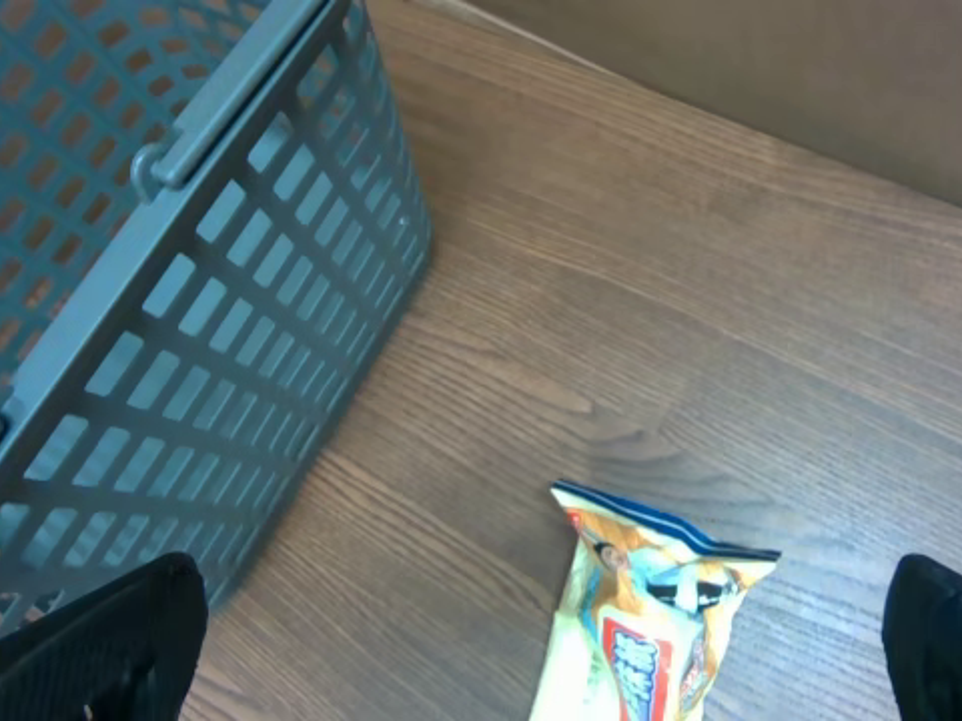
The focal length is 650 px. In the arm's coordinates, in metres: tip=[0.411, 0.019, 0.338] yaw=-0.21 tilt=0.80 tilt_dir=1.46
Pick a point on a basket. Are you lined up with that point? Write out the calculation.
Basket: at (159, 217)
Where the gripper would land if lowered vertically: (585, 592)
Offset right in the picture ≈ -0.135 m
Offset up in the picture ≈ 0.119 m
Picture right, in the arm's axes = (cos(yaw), sin(yaw)) = (cos(-0.21), sin(-0.21)) = (0.978, -0.208)
Picture up, in the arm's axes = (-sin(yaw), cos(yaw)) = (0.208, 0.978)
Move = offset right · picture right + offset up · picture up = -0.135 · (0.978, -0.208) + 0.119 · (0.208, 0.978) = (-0.107, 0.144) m
New position = tip + move = (0.411, 0.019) + (-0.107, 0.144) = (0.304, 0.163) m
Distance to move = √((-0.107)² + 0.144²) = 0.179 m
Lined up (within 0.02 m)? 0.179 ≥ 0.02, so no
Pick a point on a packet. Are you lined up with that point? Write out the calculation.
Packet: at (658, 581)
Where the gripper would land if lowered vertically: (585, 592)
Offset right in the picture ≈ 0.042 m
Offset up in the picture ≈ 0.005 m
Picture right, in the arm's axes = (cos(yaw), sin(yaw)) = (cos(-0.21), sin(-0.21)) = (0.978, -0.208)
Picture up, in the arm's axes = (-sin(yaw), cos(yaw)) = (0.208, 0.978)
Move = offset right · picture right + offset up · picture up = 0.042 · (0.978, -0.208) + 0.005 · (0.208, 0.978) = (0.042, -0.004) m
New position = tip + move = (0.411, 0.019) + (0.042, -0.004) = (0.453, 0.015) m
Distance to move = √(0.042² + (-0.004)²) = 0.042 m
Lined up (within 0.02 m)? 0.042 ≥ 0.02, so no
